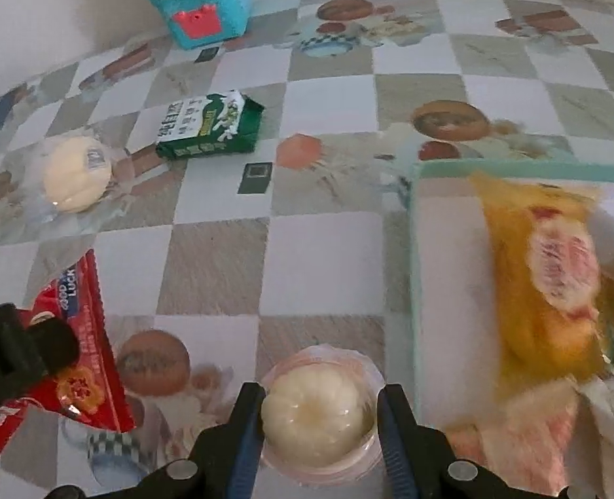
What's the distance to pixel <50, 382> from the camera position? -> about 4.6in
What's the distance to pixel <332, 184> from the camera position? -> about 9.5in
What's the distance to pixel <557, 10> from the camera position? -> about 11.4in
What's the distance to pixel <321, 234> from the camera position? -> about 8.9in
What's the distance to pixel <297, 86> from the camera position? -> about 11.4in
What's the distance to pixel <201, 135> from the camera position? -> about 9.8in
